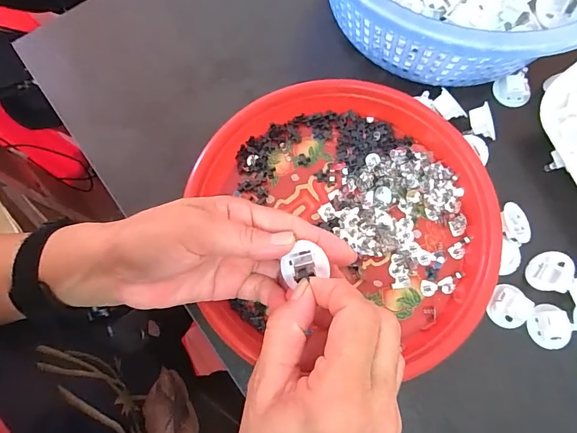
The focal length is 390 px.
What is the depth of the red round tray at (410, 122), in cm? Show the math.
Endpoints: (184, 196), (498, 198)
True span ≈ 25.6 cm
Span in pixels = √((498 − 184)² + (198 − 196)²) = 314 px
Depth = focal length × true span ÷ span in pixels = 390 × 25.6 ÷ 314 = 31.8 cm
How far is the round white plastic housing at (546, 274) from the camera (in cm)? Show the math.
Endpoints: (524, 272), (575, 272)
True span ≈ 4.0 cm
Span in pixels = 575 − 524 = 51 px
Depth = focal length × true span ÷ span in pixels = 390 × 4.0 ÷ 51 = 30.6 cm
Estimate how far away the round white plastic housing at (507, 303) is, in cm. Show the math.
Endpoints: (493, 292), (529, 317)
True span ≈ 3.4 cm
Span in pixels = √((529 − 493)² + (317 − 292)²) = 44 px
Depth = focal length × true span ÷ span in pixels = 390 × 3.4 ÷ 44 = 30.1 cm
